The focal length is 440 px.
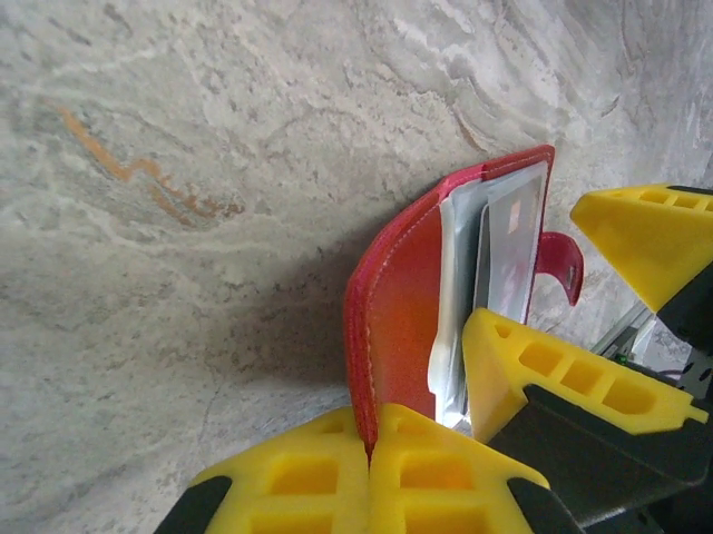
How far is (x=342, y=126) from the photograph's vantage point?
9.9cm

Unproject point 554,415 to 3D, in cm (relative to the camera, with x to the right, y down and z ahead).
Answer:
(4.7, 3.6, 10.7)

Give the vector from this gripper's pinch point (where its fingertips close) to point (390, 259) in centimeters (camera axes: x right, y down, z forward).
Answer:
(0.5, -3.7, 0.4)

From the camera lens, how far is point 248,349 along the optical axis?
99mm

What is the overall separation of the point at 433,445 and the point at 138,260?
5.9 cm

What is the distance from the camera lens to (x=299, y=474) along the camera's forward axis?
71 mm

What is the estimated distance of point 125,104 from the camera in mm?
66

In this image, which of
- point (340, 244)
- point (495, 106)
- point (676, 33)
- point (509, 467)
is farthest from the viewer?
point (676, 33)

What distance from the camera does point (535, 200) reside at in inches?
6.86

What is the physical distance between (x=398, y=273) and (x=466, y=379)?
3.01 inches

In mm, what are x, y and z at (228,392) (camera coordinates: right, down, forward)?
(-30, 28, 99)

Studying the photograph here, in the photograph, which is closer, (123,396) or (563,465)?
(123,396)

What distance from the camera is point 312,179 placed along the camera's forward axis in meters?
0.10

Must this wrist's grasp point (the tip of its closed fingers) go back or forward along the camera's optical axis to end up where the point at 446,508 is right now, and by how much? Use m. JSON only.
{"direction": "back", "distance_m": 0.036}

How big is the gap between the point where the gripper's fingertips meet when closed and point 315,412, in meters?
0.04

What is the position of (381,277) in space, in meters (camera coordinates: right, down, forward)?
(0.004, 0.002, 0.093)

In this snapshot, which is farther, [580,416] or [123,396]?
[580,416]

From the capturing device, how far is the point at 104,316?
0.242 ft

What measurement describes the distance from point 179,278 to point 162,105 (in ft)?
0.10

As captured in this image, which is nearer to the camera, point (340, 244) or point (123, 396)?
point (123, 396)

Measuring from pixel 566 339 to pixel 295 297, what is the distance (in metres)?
0.27

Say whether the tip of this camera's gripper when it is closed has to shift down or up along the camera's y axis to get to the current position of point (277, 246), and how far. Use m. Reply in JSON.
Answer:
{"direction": "up", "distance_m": 0.040}

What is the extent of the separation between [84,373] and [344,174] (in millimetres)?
66

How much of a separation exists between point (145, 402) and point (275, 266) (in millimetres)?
37

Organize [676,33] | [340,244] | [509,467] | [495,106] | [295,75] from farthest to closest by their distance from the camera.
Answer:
[676,33] > [495,106] > [340,244] > [295,75] > [509,467]

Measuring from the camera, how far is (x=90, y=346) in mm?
73

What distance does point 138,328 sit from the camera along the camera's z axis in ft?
0.26
